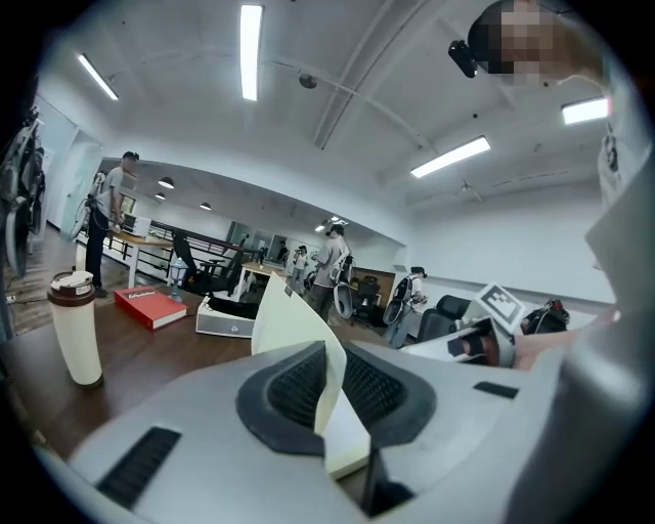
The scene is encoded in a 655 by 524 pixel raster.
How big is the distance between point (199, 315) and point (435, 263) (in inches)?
139.04

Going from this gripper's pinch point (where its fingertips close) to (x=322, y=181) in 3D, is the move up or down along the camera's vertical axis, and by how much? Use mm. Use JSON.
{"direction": "up", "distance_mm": 1662}

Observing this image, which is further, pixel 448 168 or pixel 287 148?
pixel 287 148

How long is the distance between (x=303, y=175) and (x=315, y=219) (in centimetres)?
268.8

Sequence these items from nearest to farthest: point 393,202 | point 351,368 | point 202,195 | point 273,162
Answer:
point 351,368, point 273,162, point 393,202, point 202,195

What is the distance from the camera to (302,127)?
2374 millimetres

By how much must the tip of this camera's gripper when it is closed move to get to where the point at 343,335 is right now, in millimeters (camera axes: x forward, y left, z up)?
(648, -62, -320)

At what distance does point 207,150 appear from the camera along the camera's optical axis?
6.772ft

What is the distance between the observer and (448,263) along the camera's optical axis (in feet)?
8.254

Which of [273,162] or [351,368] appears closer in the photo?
[351,368]

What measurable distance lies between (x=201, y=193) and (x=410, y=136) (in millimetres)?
6094

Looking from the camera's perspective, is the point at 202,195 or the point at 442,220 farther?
the point at 202,195

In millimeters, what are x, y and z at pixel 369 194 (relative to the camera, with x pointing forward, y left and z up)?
(3139, -870, 1499)

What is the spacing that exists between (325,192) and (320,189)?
11.6 centimetres

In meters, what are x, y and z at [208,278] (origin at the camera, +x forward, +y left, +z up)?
(1.690, 1.575, -0.198)

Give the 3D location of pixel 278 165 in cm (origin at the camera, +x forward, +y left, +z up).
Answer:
(252.8, 95.7, 184.8)

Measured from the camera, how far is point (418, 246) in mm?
3296

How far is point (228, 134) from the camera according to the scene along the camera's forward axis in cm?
213.0

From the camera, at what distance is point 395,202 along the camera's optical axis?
3363 millimetres

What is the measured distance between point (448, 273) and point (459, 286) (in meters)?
0.303

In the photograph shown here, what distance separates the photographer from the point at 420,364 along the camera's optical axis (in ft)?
0.203

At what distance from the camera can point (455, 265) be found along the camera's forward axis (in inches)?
93.46

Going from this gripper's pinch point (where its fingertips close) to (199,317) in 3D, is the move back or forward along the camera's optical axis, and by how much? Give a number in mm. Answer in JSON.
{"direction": "forward", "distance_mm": 270}

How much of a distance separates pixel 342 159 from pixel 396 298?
2974mm

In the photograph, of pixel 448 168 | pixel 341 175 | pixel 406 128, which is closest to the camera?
pixel 406 128

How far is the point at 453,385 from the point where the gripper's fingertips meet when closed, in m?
0.080

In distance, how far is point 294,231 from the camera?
5.195 meters
